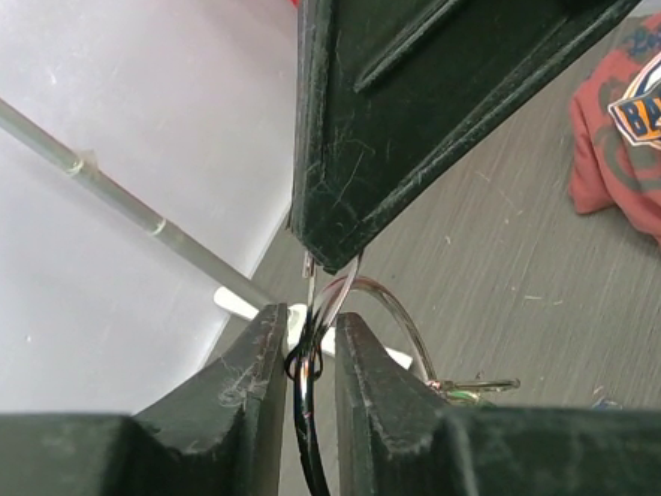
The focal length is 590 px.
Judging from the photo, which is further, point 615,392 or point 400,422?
point 615,392

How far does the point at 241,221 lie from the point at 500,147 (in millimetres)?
396

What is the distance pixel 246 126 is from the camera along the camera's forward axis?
88.0cm

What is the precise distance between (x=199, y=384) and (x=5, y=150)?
68.6 cm

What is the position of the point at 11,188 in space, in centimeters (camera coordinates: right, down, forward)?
(-37.5, -6.9, 67.4)

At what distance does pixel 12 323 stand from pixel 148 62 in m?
0.373

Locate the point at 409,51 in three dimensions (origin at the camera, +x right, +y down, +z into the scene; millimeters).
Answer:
(15, -38, 115)

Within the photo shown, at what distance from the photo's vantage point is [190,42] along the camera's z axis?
80.1 cm

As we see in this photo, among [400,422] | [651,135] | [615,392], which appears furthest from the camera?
[651,135]

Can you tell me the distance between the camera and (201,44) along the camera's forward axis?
2.664 ft

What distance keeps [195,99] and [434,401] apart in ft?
2.607

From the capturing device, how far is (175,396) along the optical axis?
3.48 inches

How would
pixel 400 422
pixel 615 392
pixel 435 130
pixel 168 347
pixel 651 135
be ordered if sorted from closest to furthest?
pixel 400 422
pixel 435 130
pixel 615 392
pixel 651 135
pixel 168 347

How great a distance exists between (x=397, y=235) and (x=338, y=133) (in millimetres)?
642

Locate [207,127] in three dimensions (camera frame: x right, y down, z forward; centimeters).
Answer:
(-17.7, -17.3, 83.8)

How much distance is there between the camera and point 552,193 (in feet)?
2.112

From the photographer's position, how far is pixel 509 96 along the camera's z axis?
118 mm

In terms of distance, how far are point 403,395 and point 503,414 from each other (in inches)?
2.14

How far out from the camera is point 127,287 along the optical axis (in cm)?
79.0

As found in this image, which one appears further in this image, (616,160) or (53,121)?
(53,121)

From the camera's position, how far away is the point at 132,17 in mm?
742

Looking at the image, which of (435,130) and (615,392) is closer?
(435,130)

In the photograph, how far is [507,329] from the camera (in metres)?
0.593
